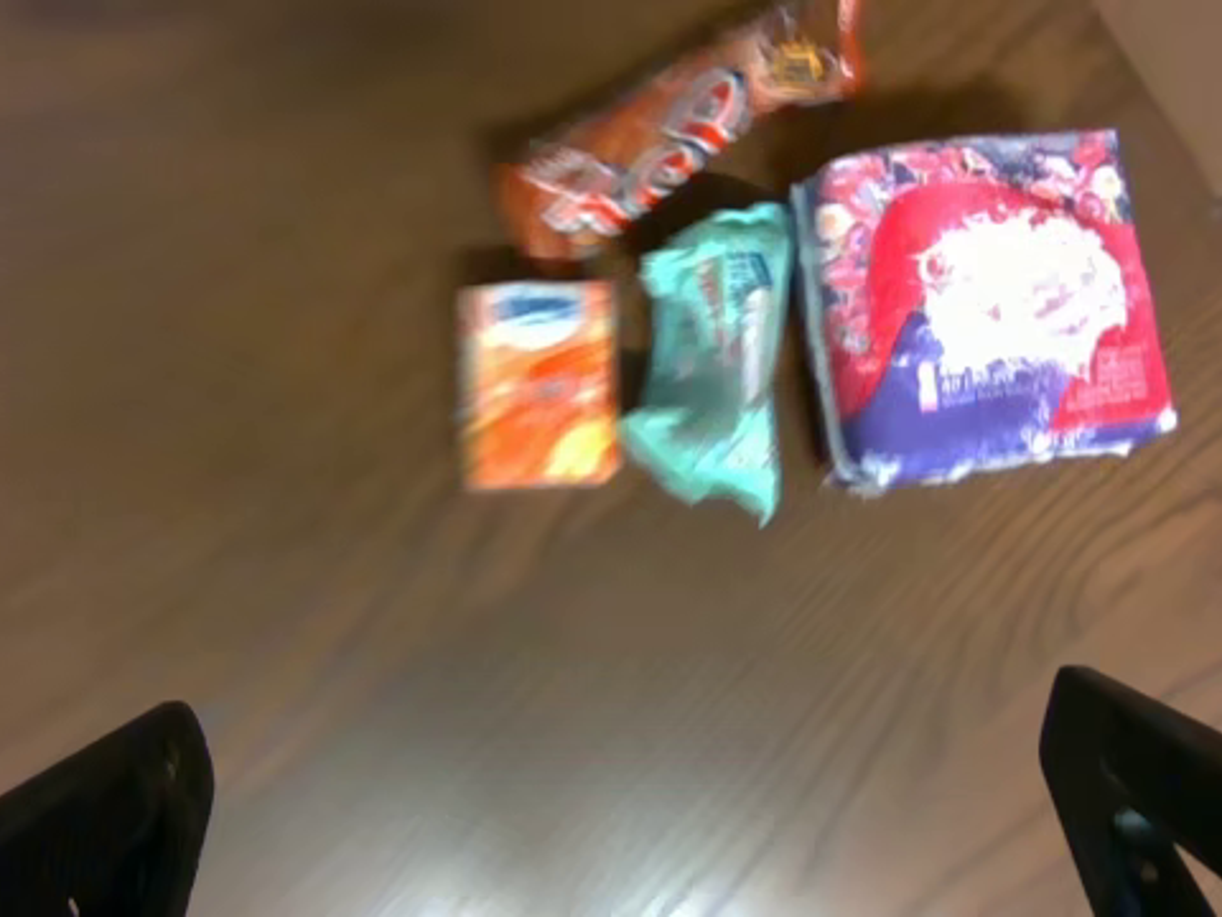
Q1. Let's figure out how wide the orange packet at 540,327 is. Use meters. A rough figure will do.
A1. About 0.05 meters.

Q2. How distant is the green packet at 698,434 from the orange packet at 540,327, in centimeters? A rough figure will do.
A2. About 7 centimeters.

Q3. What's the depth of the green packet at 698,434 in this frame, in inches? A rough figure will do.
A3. About 12 inches.

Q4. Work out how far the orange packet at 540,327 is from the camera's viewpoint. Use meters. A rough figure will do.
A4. About 0.30 meters.

